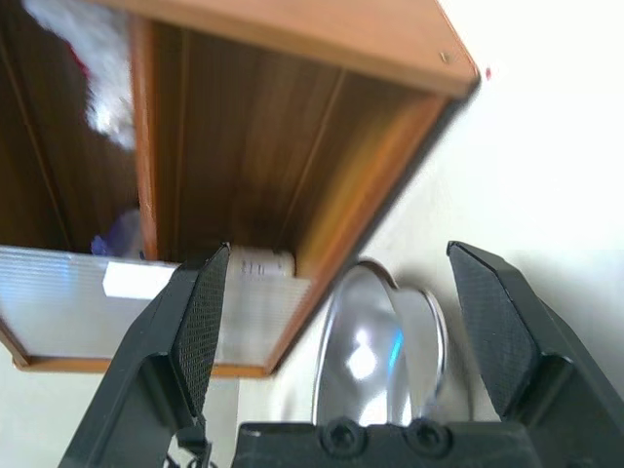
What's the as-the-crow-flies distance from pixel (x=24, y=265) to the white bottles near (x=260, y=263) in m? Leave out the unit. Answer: 0.252
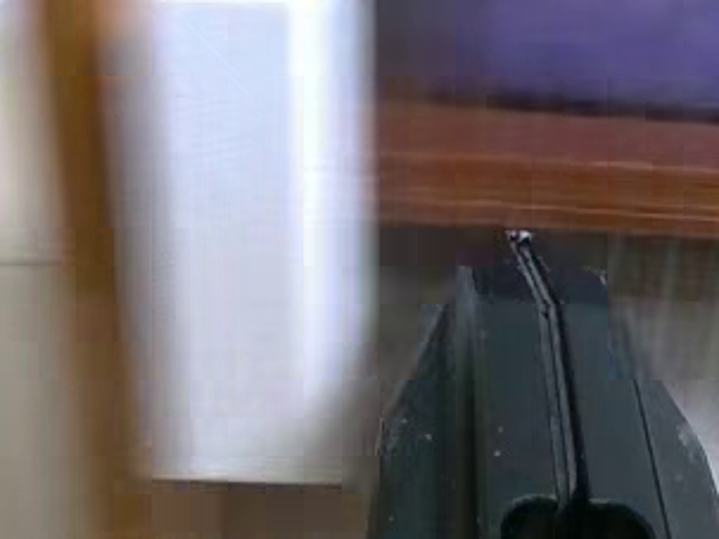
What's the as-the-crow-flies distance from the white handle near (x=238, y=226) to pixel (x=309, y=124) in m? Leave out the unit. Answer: 0.011
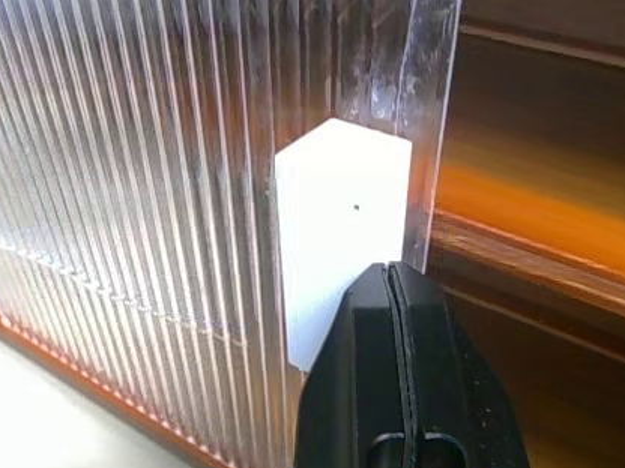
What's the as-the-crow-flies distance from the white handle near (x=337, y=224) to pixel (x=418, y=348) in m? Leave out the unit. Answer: 0.028
